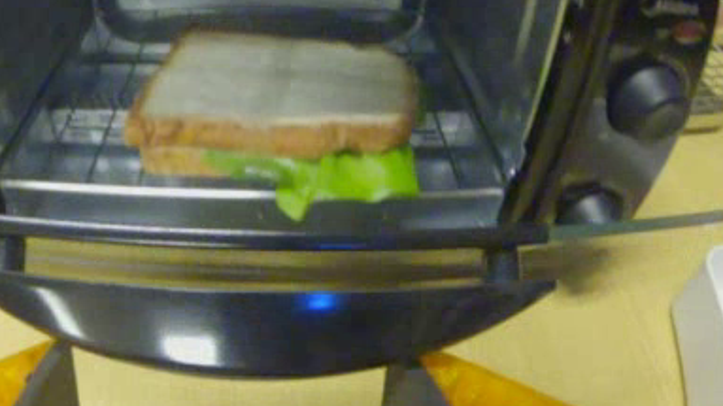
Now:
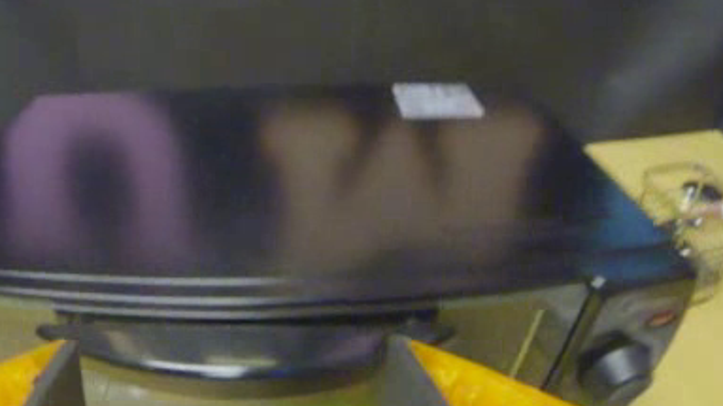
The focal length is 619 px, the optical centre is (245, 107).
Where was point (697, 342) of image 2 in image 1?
[710, 168]
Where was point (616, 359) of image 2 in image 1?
[646, 80]
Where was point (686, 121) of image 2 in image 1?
out of view
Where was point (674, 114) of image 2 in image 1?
out of view
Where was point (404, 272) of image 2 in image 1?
out of view
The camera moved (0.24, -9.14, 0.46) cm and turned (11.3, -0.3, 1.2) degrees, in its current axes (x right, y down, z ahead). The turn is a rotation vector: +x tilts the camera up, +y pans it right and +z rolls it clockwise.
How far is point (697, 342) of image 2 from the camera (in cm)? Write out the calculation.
In image 1: (710, 168)
Lens distortion: too large to triangulate
Estimated depth ~ 33.3 cm
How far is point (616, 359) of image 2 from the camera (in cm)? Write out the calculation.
In image 1: (646, 80)
Lens distortion: too large to triangulate
Estimated depth ~ 18.9 cm
